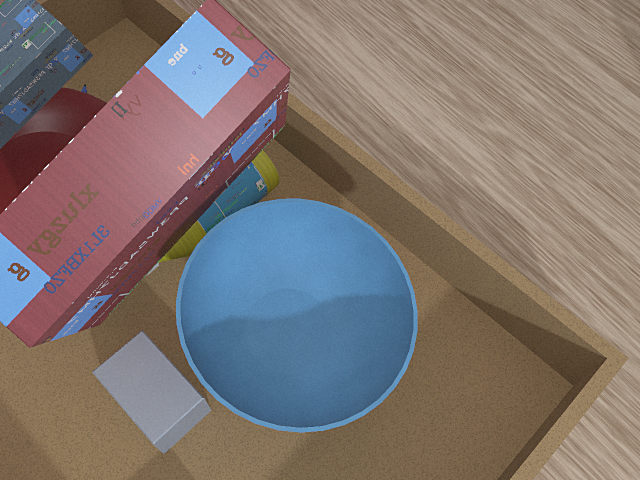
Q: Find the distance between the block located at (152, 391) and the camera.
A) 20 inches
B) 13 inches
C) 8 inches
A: A
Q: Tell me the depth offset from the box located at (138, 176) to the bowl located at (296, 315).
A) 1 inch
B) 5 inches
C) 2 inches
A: B
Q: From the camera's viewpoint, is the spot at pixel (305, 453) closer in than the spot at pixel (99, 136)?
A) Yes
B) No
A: B
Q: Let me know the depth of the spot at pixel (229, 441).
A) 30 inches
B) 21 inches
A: B
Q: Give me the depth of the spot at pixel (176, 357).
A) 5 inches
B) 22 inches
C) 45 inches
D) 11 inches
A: B
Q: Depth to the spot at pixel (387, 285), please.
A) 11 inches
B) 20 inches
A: B
